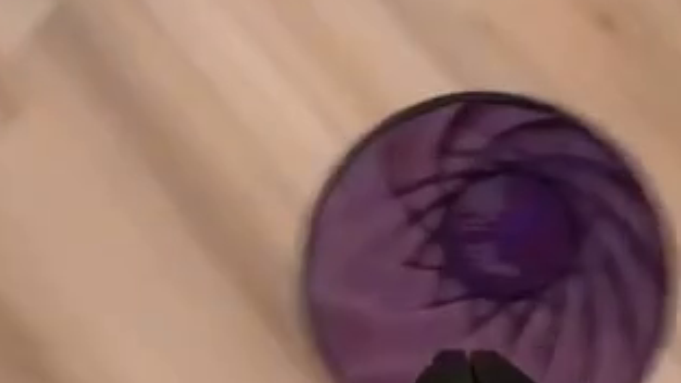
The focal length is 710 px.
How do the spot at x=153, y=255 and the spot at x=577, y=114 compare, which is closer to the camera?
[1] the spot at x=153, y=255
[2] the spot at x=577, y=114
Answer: 2
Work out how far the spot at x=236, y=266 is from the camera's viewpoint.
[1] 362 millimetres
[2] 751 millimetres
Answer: 1
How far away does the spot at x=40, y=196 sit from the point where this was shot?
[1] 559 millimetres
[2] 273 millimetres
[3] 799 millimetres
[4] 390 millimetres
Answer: 4
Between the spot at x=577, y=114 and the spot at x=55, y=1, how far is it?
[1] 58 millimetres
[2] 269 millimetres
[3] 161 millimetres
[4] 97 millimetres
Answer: 2
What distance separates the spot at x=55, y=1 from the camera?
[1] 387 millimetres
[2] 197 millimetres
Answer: 1
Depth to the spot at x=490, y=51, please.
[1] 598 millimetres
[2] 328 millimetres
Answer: 2
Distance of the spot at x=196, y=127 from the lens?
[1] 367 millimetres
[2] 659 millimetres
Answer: 1
